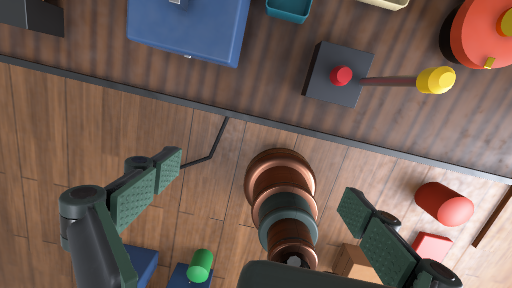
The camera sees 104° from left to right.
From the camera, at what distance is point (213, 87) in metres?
0.558

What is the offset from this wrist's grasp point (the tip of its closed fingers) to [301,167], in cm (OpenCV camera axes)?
(29.8, 12.6, 117.3)

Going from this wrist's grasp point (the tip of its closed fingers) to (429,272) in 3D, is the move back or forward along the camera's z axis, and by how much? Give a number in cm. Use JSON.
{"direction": "back", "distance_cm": 7.6}

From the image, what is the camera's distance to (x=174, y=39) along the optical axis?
407 mm

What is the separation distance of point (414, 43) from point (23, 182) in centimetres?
264.7

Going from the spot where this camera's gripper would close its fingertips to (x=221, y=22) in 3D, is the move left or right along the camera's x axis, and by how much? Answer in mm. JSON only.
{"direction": "left", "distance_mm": 73}

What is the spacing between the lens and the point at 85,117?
1.486 meters

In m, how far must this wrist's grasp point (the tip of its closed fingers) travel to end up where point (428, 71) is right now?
0.290

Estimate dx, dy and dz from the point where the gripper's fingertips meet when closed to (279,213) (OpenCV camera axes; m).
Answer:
(0.105, 0.295, 0.773)

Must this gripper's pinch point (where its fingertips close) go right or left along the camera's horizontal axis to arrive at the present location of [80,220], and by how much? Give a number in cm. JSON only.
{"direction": "left", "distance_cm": 7.7}

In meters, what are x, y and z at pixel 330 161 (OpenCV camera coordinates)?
(0.567, 0.133, 1.533)

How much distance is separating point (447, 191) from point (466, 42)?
143.6cm

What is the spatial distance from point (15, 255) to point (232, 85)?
282.5 centimetres

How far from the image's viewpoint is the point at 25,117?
1498 millimetres

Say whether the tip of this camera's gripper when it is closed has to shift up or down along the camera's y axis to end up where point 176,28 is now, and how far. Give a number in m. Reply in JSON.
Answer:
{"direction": "up", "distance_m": 0.261}

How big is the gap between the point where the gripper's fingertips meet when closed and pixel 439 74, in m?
0.284

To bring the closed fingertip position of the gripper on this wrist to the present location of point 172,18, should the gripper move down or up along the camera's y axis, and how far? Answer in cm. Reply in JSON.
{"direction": "up", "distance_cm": 27.8}

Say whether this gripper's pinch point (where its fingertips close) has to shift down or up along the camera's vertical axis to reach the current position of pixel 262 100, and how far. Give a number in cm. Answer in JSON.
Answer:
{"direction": "up", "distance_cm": 15.3}

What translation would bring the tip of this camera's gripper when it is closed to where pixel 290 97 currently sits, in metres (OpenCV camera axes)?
(0.091, -0.160, 0.390)

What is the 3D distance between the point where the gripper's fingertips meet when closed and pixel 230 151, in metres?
1.377
